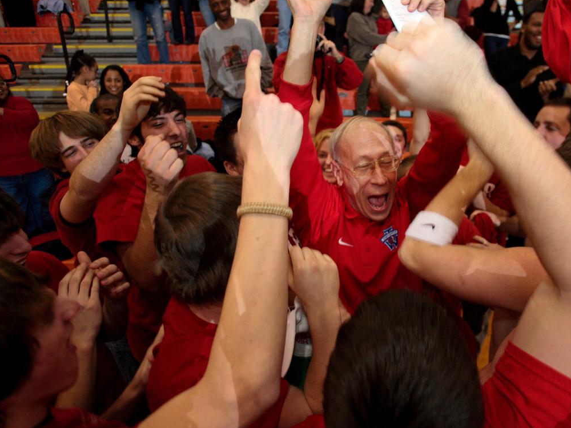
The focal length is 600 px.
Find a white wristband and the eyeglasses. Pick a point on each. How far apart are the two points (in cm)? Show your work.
White wristband: at (433, 229), depth ≈ 97.9 cm
Eyeglasses: at (371, 167), depth ≈ 129.7 cm
Difference in the image plane ≈ 14.5 cm
Depth difference = 129.7 - 97.9 = 31.8 cm
Straight-line distance = sqrt(difference in the image plane^2 + depth difference^2) = sqrt(14.5^2 + 31.8^2) = 34.9 cm
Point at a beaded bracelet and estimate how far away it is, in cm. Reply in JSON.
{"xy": [265, 209], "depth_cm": 72.4}
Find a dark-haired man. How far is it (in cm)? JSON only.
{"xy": [141, 209], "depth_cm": 133.9}
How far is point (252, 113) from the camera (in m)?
0.76
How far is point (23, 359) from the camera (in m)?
0.73
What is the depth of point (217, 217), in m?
0.92
